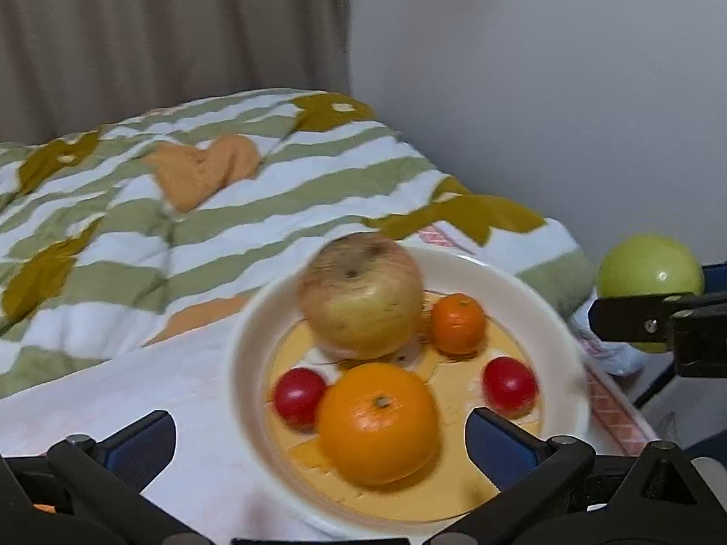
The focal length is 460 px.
Which object lies further away from the lens, the large orange or the plate?
The plate
Which object lies further away from the lens, the big yellowish apple at x=361, y=296 or the green-striped blanket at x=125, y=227?
The green-striped blanket
Which object lies further away from the lens, the green apple at x=648, y=276 or the small mandarin?
The small mandarin
Measure the width of the large orange from the image.
Around 0.057 m
If I'm looking through this camera, how far away is the red cherry tomato?
Around 0.227 m
